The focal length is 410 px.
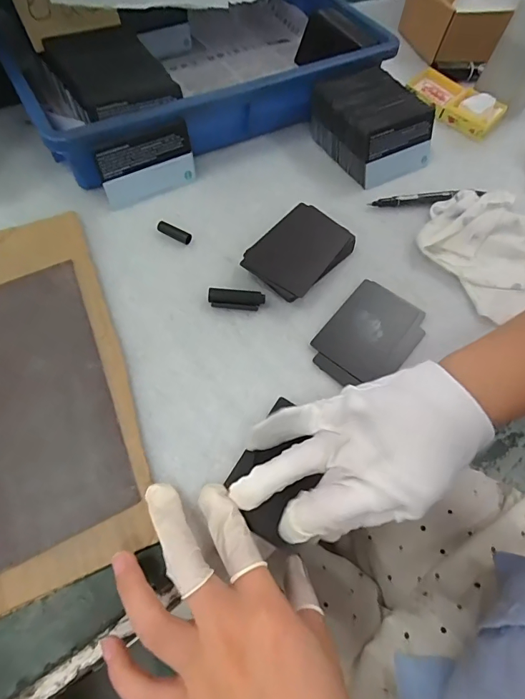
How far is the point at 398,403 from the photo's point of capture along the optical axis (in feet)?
0.846

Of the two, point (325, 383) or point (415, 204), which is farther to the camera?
point (415, 204)

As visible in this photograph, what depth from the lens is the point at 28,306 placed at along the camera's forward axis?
31.1 centimetres

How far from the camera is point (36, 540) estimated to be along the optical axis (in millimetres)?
239

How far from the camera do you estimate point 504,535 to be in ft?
1.282

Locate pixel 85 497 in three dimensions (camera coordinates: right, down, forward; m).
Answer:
(-0.108, 0.090, 0.251)

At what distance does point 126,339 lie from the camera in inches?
12.19

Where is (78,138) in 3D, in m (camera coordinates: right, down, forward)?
(-0.147, -0.168, 0.329)

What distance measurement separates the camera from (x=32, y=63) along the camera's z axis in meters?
0.453

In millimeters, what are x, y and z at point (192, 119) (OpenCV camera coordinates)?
(-62, -206, 369)

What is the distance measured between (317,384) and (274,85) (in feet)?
0.932

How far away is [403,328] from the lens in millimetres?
340

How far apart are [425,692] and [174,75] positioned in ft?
2.076

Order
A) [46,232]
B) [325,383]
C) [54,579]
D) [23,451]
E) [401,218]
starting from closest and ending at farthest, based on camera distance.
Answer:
[54,579], [23,451], [325,383], [46,232], [401,218]

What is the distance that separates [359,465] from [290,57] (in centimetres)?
50.4

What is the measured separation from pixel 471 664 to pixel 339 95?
1.484ft

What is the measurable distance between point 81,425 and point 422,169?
1.322 ft

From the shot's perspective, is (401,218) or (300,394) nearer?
(300,394)

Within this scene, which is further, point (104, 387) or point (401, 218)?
point (401, 218)

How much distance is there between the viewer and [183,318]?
0.327 meters

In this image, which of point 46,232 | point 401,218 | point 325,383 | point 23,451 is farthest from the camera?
point 401,218

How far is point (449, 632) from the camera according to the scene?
0.321m

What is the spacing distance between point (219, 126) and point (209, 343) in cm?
22.6
